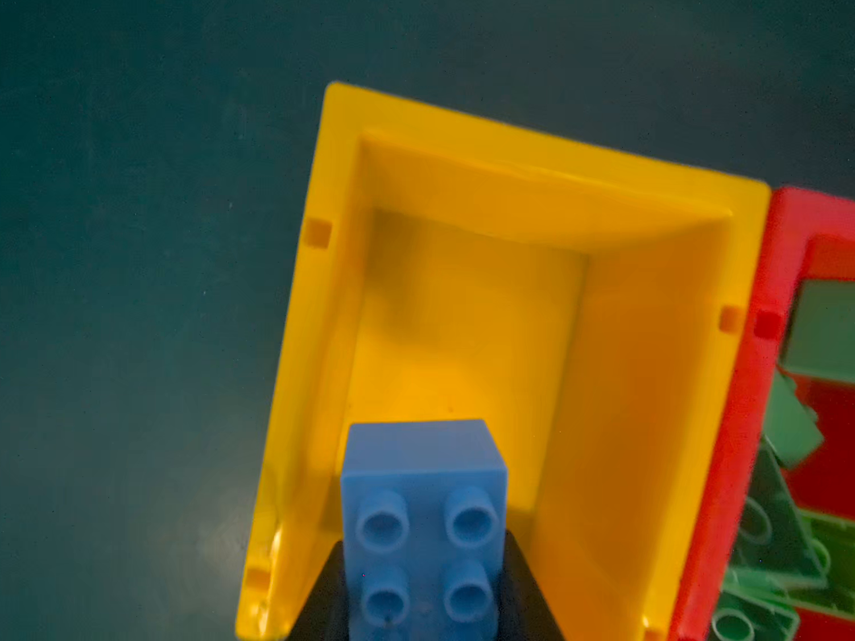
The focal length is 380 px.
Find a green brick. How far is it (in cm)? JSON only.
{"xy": [835, 315], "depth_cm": 13.5}
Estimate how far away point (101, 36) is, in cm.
17.0
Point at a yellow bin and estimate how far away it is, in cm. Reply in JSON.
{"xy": [524, 274], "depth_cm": 18.1}
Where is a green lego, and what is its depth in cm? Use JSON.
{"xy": [747, 618], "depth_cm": 14.5}
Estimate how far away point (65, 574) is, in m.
0.187
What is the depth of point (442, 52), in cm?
17.6
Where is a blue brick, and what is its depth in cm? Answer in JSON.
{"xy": [425, 474], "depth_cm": 7.3}
